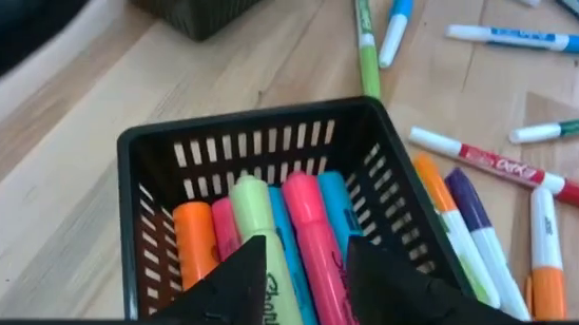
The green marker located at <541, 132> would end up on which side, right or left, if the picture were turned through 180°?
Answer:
left
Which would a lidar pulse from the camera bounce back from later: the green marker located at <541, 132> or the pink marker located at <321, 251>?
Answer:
the green marker
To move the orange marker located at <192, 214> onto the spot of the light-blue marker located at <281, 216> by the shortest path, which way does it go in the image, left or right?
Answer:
right
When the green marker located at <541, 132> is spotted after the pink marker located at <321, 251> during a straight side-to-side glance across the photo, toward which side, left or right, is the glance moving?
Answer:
right
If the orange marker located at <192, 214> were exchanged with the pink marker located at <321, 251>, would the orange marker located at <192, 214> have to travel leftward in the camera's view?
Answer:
no
